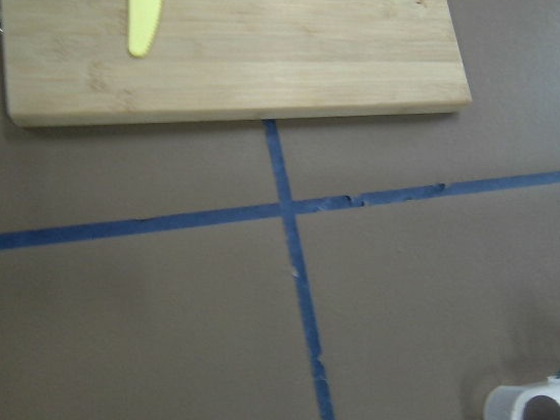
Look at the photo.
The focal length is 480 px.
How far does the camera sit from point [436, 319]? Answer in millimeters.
346 millimeters.
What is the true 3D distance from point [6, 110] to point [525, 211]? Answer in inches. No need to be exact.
15 inches.
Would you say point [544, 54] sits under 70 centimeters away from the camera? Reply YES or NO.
YES.
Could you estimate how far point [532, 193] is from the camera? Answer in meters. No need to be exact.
0.39 meters.
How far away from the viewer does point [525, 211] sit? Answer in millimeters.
388 millimeters.
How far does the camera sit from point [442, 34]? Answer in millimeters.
385 millimeters.
